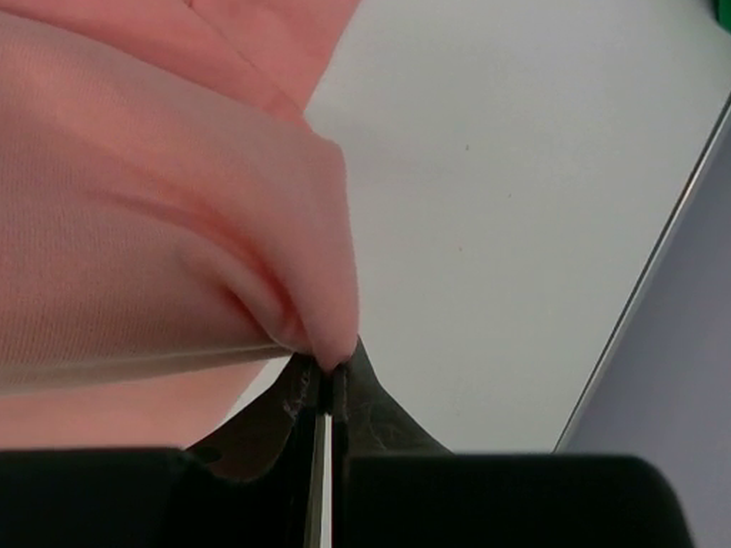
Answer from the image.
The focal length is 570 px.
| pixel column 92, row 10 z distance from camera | 177 millimeters |
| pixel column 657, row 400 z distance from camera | 427 millimeters |
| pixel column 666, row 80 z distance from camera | 319 millimeters |
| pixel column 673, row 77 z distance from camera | 321 millimeters |
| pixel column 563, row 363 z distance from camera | 390 millimeters |
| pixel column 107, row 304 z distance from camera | 135 millimeters |
